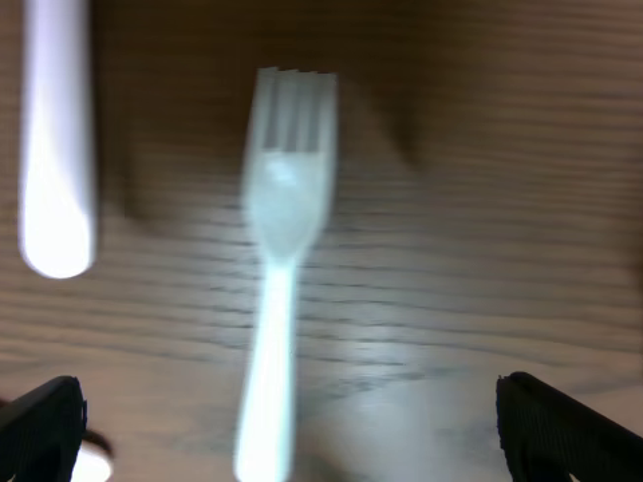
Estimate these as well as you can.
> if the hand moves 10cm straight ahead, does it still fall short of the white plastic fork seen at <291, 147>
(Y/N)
N.
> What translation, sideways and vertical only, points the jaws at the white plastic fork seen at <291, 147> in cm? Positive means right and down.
[-0.2, -3.9]
